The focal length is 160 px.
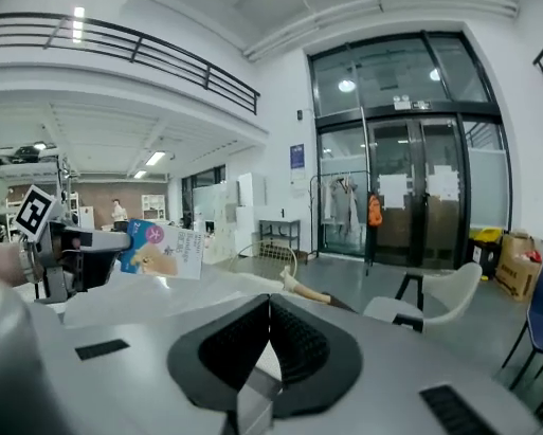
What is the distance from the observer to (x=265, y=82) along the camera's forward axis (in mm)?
3209

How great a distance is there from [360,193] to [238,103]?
3.018 metres

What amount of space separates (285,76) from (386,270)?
4.367 m

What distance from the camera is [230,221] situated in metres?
3.402

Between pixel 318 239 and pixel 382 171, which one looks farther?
pixel 318 239

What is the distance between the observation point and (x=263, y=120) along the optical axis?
335.0 centimetres

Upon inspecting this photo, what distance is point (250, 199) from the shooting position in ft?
10.616

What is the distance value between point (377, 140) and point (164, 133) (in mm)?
4147

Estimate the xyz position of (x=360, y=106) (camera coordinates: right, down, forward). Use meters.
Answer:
(1.676, -2.101, 2.427)

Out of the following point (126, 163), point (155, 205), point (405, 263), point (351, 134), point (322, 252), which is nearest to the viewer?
point (405, 263)

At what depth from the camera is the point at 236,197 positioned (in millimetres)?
3458

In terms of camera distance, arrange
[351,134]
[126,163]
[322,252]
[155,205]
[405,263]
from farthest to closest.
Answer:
[155,205] > [126,163] > [322,252] > [351,134] > [405,263]

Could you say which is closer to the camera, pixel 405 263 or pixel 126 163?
pixel 405 263

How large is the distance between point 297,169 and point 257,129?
48.94 inches

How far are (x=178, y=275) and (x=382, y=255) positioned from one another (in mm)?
3095

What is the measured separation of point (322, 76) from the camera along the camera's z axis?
2778 mm

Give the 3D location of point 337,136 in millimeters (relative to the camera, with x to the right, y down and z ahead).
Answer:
(1268, -1578, 2768)

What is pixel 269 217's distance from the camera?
326.7 centimetres

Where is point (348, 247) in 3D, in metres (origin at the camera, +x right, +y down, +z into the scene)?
(1.487, 0.570, 2.869)

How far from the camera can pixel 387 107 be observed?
205.8cm

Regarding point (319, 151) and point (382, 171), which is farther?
point (319, 151)

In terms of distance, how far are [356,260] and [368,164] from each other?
5.735 ft

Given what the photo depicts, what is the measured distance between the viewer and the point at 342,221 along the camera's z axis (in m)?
2.760
